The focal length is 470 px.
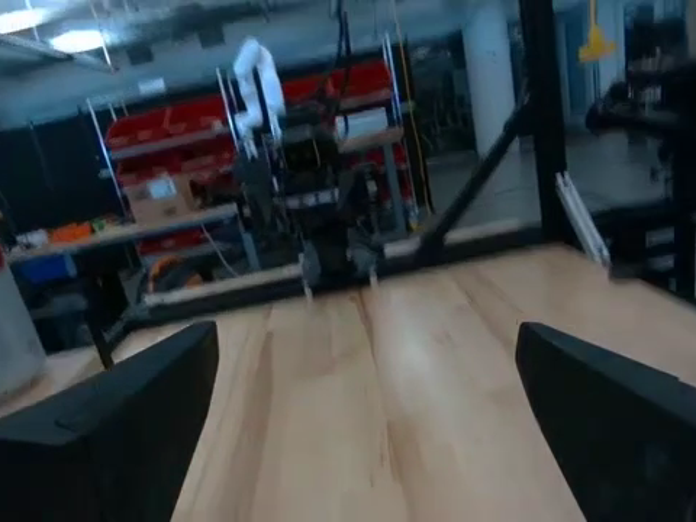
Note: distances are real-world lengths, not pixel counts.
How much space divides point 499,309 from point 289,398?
0.28m

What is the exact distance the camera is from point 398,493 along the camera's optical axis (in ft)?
1.10

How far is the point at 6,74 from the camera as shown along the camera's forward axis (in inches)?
172.01

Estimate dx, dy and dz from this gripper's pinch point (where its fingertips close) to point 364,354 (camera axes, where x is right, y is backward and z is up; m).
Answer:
(0.012, -0.433, -0.088)

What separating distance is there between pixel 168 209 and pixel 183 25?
275.4cm

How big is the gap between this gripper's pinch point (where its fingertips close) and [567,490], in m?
0.28

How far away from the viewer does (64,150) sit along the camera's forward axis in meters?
4.14

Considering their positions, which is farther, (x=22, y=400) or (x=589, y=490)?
(x=22, y=400)

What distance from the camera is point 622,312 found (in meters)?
0.52

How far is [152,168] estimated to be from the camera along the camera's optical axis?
4082 mm

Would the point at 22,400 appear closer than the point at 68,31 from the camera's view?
Yes

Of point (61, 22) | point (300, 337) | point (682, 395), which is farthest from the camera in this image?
point (61, 22)

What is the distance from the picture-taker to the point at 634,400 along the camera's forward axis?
73mm

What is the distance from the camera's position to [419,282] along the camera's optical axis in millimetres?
733

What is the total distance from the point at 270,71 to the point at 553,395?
2.71m

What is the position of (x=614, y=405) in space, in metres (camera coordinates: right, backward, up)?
(0.043, -0.077, -0.024)

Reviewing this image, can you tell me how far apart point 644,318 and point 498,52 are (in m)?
4.90

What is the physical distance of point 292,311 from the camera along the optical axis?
2.369 ft

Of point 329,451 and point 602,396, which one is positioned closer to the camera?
point 602,396

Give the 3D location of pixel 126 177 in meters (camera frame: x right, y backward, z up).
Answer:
(-1.944, -4.064, 0.733)

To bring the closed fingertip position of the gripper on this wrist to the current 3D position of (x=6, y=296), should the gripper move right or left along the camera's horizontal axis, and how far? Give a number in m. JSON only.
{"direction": "left", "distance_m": 0.205}

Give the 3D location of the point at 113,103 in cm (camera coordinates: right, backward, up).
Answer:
(-223.1, -439.8, 149.9)

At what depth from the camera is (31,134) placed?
4100 millimetres

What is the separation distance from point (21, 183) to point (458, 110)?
4253 mm

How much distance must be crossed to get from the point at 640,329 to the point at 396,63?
409.8cm

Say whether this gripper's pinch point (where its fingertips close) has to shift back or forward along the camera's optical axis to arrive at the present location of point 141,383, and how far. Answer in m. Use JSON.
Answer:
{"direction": "back", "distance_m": 0.039}

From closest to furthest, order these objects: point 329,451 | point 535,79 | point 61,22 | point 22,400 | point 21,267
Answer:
point 22,400, point 329,451, point 535,79, point 21,267, point 61,22
